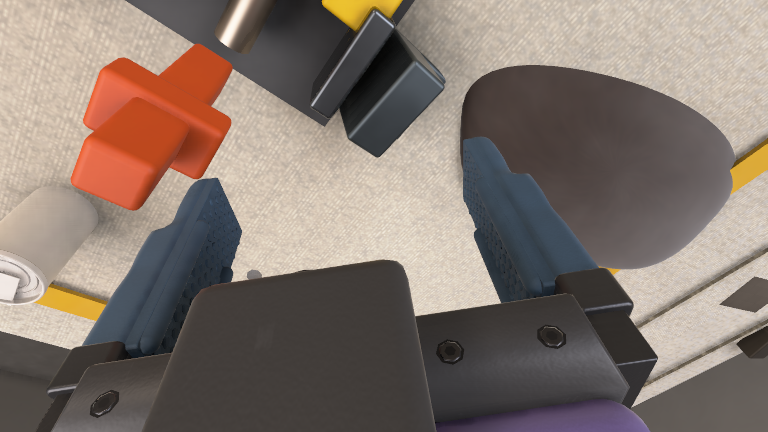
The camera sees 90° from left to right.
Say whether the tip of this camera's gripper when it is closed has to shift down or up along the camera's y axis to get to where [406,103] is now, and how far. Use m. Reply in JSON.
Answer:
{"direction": "up", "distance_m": 0.037}

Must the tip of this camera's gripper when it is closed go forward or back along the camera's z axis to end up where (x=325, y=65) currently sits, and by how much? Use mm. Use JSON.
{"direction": "forward", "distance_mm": 30}

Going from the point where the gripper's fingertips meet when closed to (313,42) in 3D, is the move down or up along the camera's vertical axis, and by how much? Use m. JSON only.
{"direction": "up", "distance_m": 0.074}

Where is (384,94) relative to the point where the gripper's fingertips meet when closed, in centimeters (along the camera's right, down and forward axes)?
(1.5, -3.9, 0.6)

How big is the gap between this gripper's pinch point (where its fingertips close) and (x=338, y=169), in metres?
0.080

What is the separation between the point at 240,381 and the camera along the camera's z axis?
0.143 feet

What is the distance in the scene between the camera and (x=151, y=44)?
18.5cm

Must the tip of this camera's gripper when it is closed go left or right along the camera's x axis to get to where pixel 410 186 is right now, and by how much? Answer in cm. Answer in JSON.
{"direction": "right", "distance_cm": 3.2}

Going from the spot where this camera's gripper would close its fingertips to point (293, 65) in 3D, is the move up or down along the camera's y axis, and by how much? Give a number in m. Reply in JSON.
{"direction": "up", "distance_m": 0.064}

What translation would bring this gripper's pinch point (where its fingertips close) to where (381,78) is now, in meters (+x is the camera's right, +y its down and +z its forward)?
(0.014, -0.049, 0.013)

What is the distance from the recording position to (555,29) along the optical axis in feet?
0.645

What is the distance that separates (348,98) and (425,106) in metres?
0.041

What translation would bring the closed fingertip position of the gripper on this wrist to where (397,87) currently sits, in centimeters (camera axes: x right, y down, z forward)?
(2.1, -4.2, 0.4)

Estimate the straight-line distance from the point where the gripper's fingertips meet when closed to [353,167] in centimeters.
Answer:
8.0

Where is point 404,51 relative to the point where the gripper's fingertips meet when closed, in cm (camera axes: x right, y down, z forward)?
(2.4, -5.8, 0.7)

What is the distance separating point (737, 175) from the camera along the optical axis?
258mm

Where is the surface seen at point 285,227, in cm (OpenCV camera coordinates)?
(-6.5, 0.8, 25.8)

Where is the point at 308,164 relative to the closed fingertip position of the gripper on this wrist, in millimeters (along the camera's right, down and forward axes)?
(-30, -19, 74)

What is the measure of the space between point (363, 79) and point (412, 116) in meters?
0.033

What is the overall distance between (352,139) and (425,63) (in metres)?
0.046
